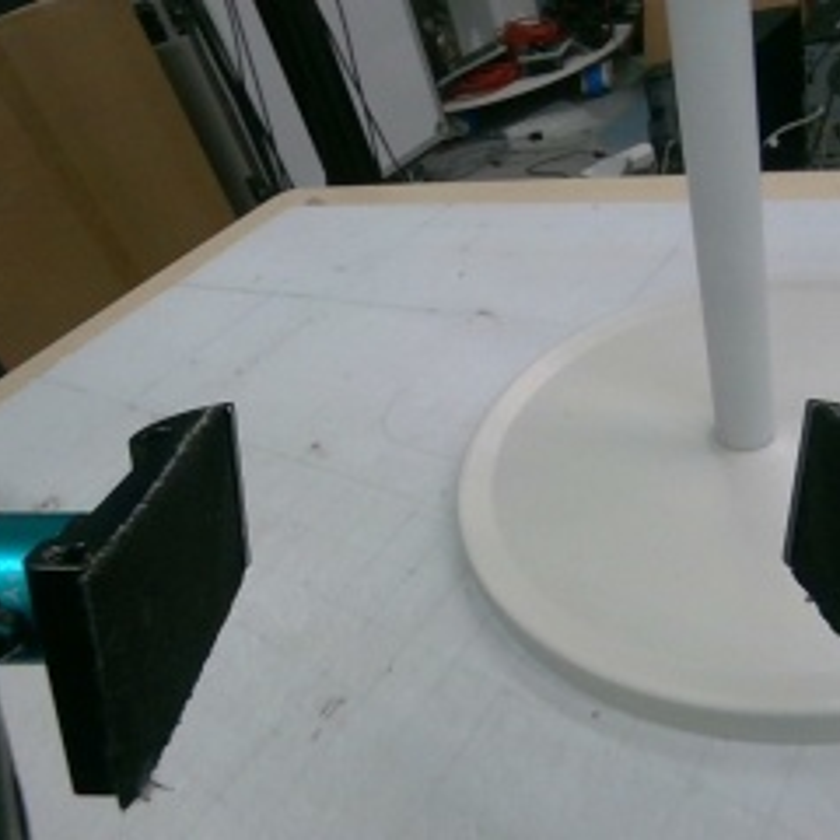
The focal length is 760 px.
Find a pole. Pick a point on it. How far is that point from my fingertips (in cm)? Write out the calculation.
Where the fingertips would meet: pixel (496, 463), depth ≈ 11.2 cm
Pole: pixel (729, 225), depth ≈ 21.0 cm
Ahead = object depth − fingertip depth = 21.0 − 11.2 = 9.8 cm
Right of the fingertips ≈ 7.2 cm
Down from the fingertips ≈ -6.0 cm
Straight-line distance = √(ahead² + right² + down²) = √(9.8² + 7.2² + (-6.0)²) = 13.6 cm
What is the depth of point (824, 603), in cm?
9.5
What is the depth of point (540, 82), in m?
2.506
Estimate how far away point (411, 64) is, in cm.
244.2
